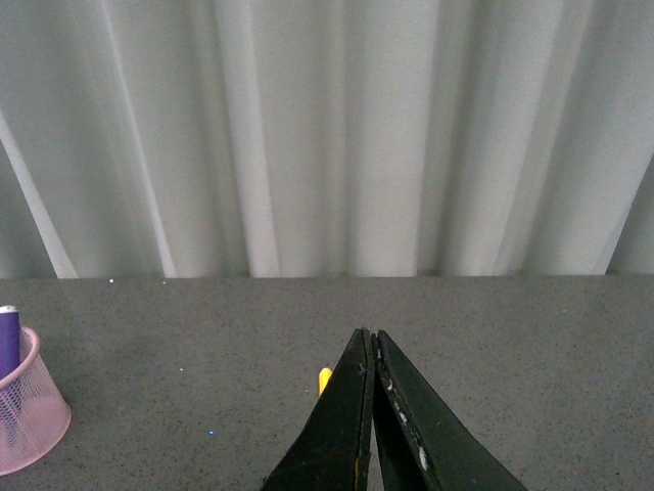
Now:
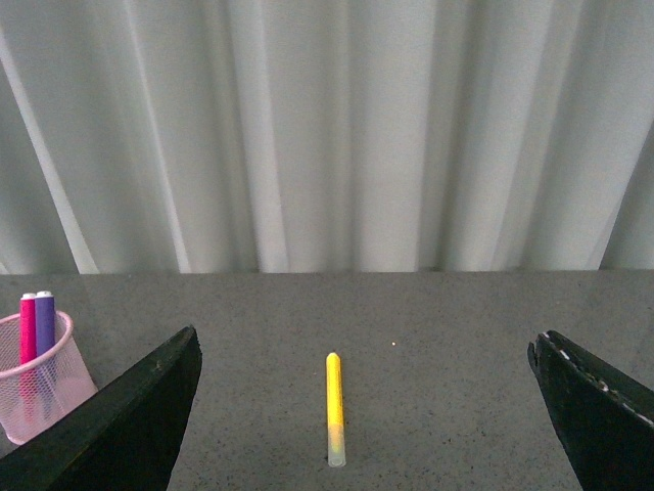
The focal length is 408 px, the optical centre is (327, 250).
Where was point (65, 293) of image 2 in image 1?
[41, 299]
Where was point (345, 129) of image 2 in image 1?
[340, 126]
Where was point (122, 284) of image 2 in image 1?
[102, 290]
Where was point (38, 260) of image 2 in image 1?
[13, 263]
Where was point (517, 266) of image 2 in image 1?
[519, 270]
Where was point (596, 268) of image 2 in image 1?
[602, 273]
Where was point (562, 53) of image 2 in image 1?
[573, 45]
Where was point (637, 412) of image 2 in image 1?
on the gripper
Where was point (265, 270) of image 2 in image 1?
[255, 274]
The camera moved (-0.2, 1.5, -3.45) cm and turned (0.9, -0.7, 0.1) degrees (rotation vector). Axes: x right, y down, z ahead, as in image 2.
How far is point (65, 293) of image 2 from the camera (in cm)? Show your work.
Match in image 1: (41, 299)
Lens distortion: small
Corrected for the turn = (41, 299) rotated by (-0.9, 0.7, -0.1) degrees = (48, 306)
Shift in x = 48 − 65 = -17 px
Pixels from centre = 48 − 327 = -279 px
Depth = (focal length × move right − pixels from centre × move ahead) ÷ shift = (408 × (-0.2) − (-279) × (-3.45)) ÷ (-17) = (-81.6 − 962.55) ÷ (-17) = -1044.15 ÷ (-17) = 61.4 cm
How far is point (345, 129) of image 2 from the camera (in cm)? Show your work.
Match in image 1: (340, 126)
Lens distortion: small
Corrected for the turn = (340, 126) rotated by (-0.9, 0.7, -0.1) degrees = (345, 133)
Shift in y = 133 − 129 = 4 px, too small to triangulate
Depth ≈ 57.2 cm
